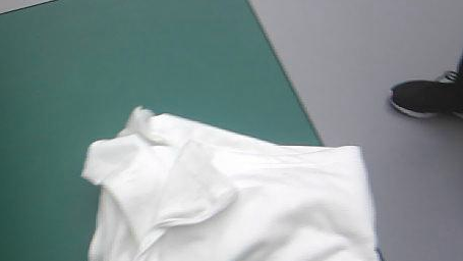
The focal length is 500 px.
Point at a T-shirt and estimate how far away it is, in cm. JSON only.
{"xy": [243, 226], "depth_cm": 46.1}
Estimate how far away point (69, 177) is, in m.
0.527
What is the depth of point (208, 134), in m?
0.523
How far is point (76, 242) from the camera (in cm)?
49.4
